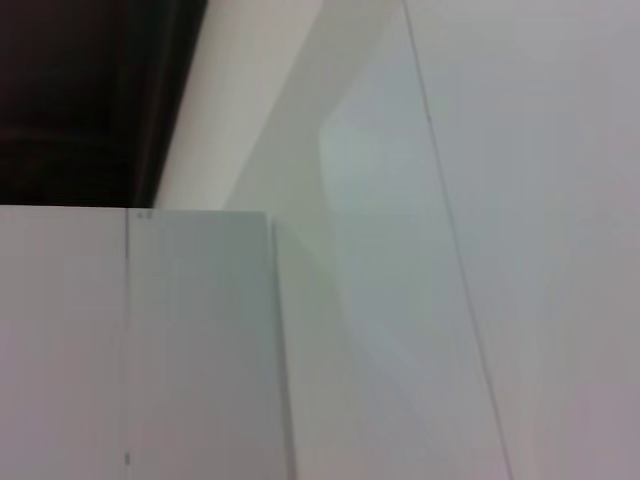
The spot at x=368, y=153 appears at a camera distance of 95.0 cm.
Comparing how far the spot at x=309, y=79 and the spot at x=95, y=288 are from the camera, the farther is the spot at x=95, y=288.
Measured from the camera, the spot at x=42, y=235 is 145.6 cm away.
